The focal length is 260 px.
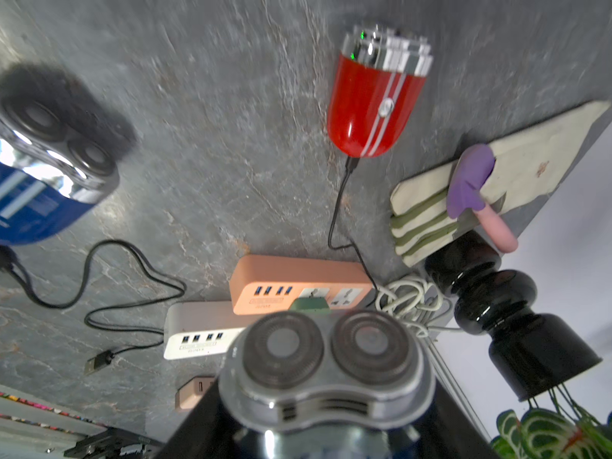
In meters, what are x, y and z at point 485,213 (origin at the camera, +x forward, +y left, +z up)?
(0.295, -0.212, 0.018)

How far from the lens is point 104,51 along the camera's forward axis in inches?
4.86

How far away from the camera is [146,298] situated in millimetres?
242

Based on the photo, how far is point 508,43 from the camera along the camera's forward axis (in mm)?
183

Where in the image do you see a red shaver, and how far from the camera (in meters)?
[375,107], 0.149 meters

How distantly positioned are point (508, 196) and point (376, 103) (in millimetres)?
274

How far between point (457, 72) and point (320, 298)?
0.225 metres

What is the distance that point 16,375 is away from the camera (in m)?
0.256

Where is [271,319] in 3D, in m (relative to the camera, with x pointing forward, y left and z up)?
(0.068, 0.009, -0.022)

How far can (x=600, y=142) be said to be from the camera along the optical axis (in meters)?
0.337

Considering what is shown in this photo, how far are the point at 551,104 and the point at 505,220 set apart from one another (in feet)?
0.593

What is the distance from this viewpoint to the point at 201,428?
0.064 meters

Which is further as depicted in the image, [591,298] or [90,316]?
[591,298]

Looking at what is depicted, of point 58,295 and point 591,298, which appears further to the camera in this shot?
point 591,298

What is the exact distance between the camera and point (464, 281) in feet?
1.070

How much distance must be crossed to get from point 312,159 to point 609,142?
17.05 inches

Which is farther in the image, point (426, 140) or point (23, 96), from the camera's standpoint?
point (426, 140)

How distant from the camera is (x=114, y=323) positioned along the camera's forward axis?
0.251 m
